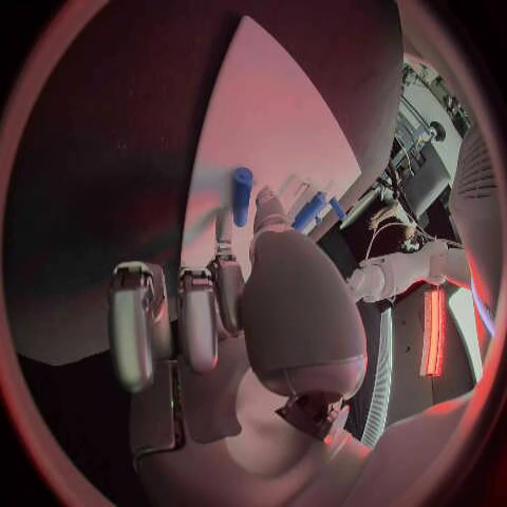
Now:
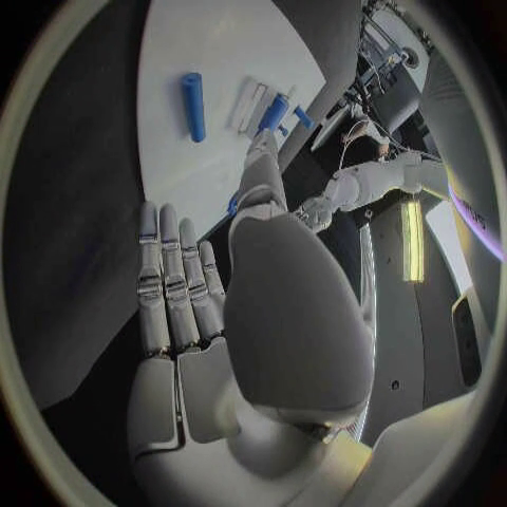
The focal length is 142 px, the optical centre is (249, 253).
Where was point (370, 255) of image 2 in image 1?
[389, 341]
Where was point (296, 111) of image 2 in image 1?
[330, 201]
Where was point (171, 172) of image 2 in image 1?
[209, 246]
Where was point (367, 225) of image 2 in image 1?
[388, 310]
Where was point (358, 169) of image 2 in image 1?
[385, 260]
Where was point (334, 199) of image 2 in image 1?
[358, 289]
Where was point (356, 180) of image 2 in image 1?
[382, 271]
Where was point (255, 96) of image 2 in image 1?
[297, 193]
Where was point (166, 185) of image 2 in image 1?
[202, 255]
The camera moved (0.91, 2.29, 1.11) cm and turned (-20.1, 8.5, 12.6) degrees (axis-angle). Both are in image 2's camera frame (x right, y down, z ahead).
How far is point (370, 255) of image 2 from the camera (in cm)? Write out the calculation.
Match in image 1: (389, 341)
Lens distortion: too large to triangulate
Depth by eye: about 215.7 cm
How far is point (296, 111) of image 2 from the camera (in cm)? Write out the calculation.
Match in image 1: (330, 201)
Lens distortion: too large to triangulate
Depth by eye: about 21.5 cm
